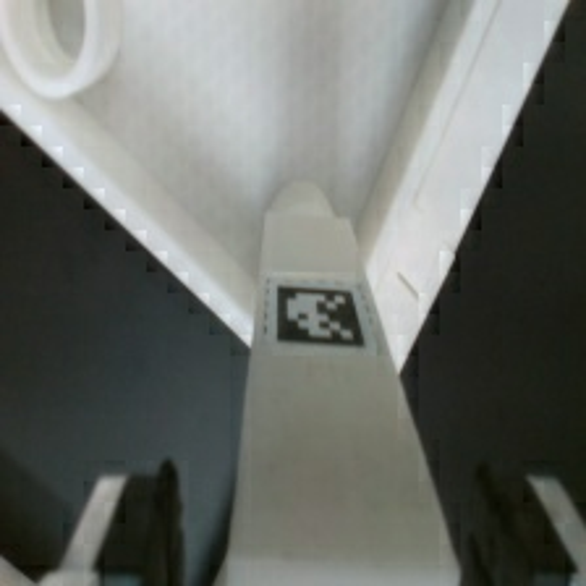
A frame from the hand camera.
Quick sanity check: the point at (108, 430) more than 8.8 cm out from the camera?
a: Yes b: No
a
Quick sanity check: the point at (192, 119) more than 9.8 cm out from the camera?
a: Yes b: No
a
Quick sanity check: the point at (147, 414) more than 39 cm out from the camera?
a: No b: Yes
a
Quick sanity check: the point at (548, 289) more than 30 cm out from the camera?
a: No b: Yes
a
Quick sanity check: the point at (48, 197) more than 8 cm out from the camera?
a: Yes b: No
a
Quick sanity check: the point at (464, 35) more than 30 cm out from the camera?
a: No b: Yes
a
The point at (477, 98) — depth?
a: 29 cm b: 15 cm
b
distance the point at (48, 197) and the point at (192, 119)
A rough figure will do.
6 cm
